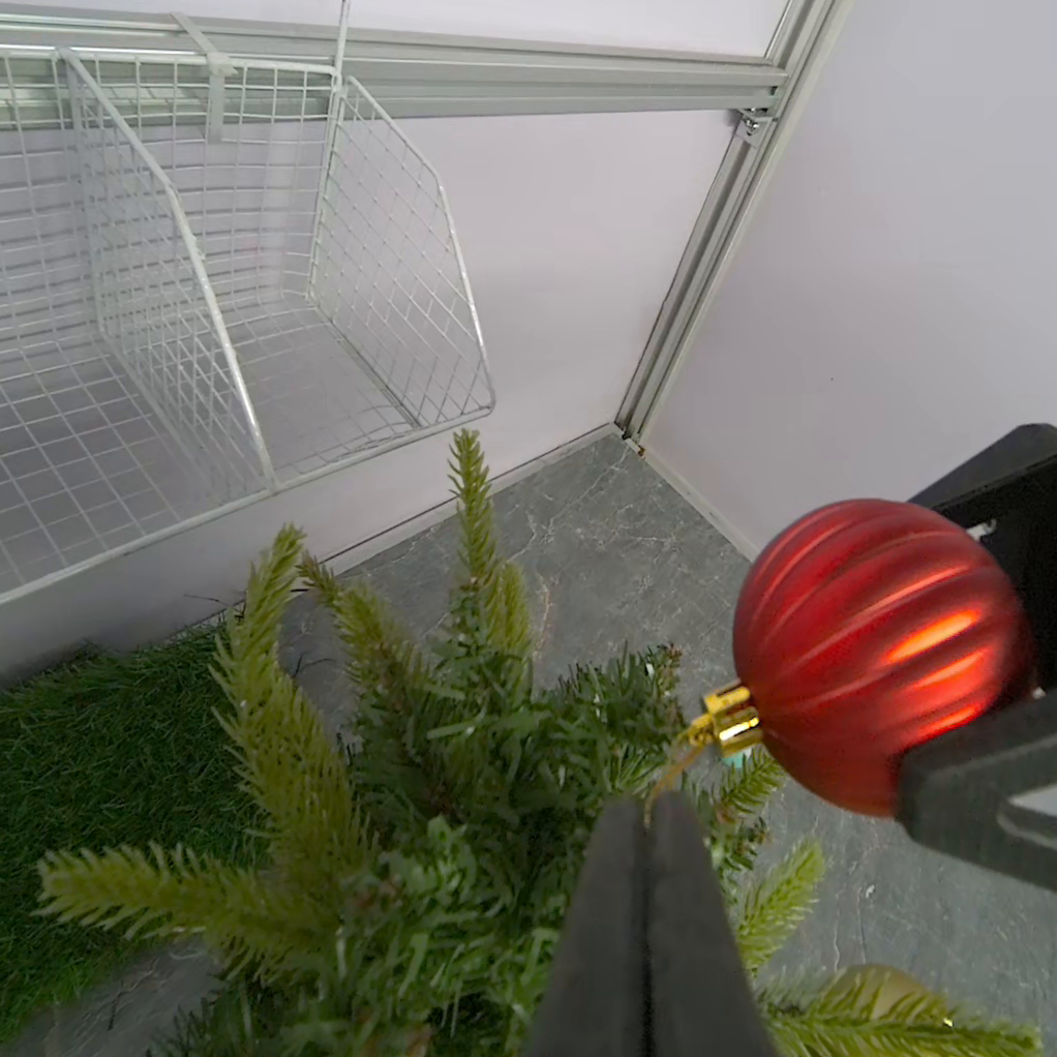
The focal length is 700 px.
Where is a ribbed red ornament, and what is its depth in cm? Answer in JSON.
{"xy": [879, 635], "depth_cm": 11.6}
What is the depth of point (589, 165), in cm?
55.1
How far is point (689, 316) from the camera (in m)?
0.78
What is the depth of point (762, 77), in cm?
60.0
